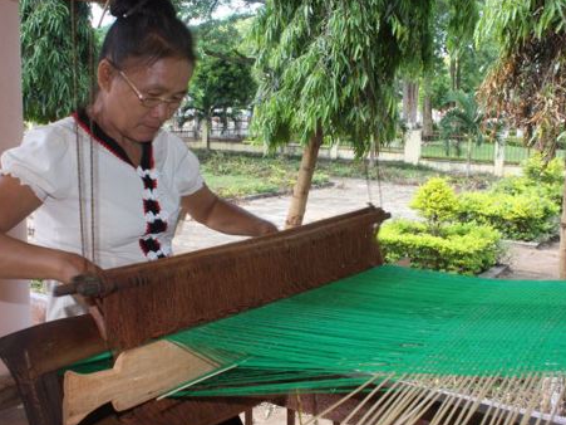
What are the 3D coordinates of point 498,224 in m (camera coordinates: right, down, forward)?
(3.16, 0.17, 9.26)

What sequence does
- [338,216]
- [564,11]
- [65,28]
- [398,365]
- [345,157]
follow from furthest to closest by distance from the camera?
[345,157]
[65,28]
[564,11]
[338,216]
[398,365]

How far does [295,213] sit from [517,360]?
404 centimetres

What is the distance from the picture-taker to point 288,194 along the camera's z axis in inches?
541

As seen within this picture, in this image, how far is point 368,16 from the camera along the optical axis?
13.5 feet

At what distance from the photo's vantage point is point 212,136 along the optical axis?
1957 centimetres

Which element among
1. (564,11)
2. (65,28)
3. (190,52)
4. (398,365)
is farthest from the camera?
(65,28)

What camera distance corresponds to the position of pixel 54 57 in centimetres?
730

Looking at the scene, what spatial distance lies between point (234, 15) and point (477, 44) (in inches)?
479

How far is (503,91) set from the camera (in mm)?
4580

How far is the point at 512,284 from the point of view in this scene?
1559mm

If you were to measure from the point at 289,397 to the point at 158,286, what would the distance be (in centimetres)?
55

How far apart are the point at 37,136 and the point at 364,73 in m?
3.33

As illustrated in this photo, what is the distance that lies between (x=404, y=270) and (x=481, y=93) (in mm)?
3412

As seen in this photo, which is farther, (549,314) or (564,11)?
(564,11)

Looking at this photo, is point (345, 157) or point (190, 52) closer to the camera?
point (190, 52)

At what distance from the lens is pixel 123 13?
1.23m

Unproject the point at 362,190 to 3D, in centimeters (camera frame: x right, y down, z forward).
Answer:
(183, -51, 1467)

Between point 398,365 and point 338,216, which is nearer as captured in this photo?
point 398,365

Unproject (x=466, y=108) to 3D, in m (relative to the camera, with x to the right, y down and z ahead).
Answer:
(4.58, -2.59, 15.80)

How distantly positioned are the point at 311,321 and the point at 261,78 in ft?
13.0

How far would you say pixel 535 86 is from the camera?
4.41 metres

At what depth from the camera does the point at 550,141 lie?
442cm
